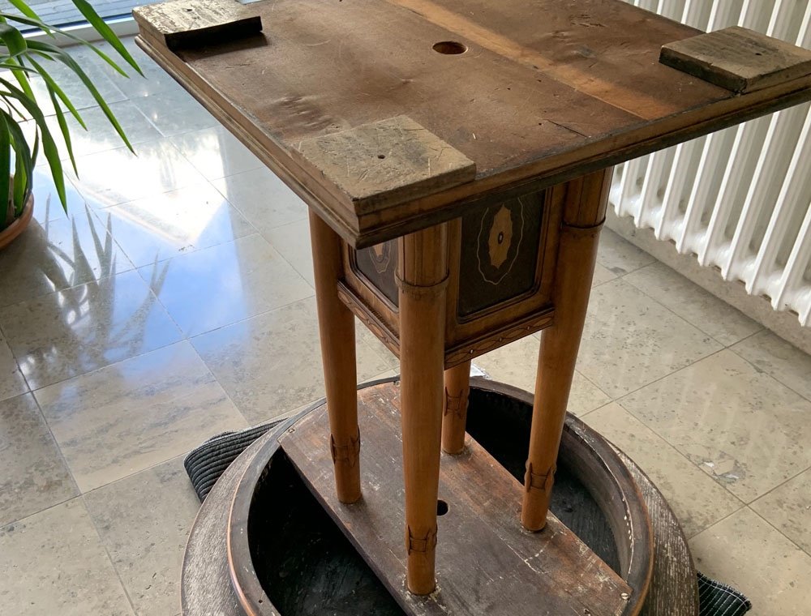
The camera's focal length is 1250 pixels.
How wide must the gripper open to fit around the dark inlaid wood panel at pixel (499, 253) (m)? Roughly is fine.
It's about 0.1 meters across.

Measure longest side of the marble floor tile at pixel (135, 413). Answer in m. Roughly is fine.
I'd say 0.3 meters.

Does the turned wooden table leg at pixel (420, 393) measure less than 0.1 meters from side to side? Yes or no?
Yes

